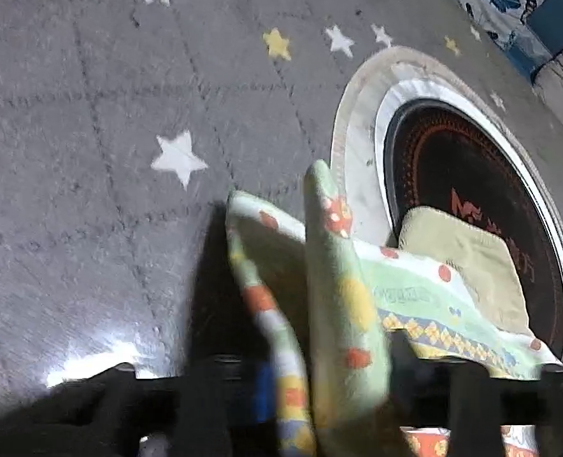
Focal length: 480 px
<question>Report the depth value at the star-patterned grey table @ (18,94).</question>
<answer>15.3 centimetres.</answer>
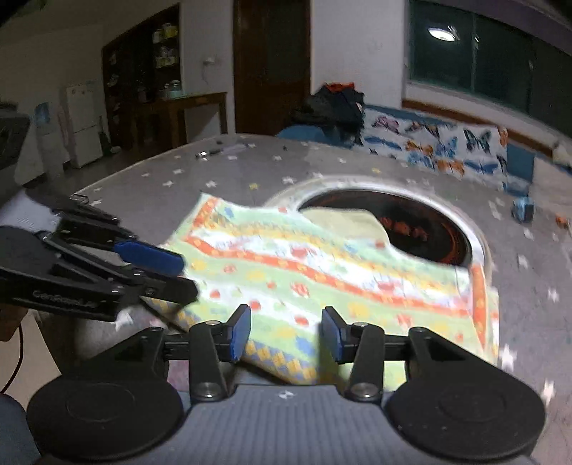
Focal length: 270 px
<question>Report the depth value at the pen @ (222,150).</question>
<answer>62.1 centimetres.</answer>
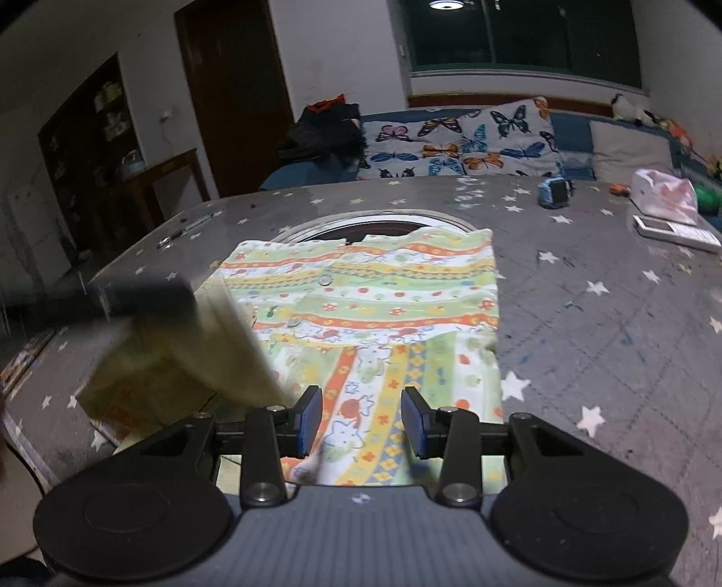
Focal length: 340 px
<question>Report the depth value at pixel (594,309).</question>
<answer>24.2 centimetres.</answer>
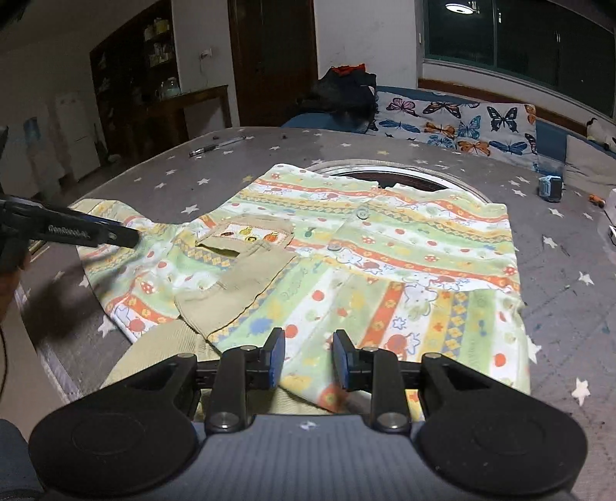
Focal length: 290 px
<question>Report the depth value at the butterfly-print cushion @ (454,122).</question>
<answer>152.9 centimetres.</answer>
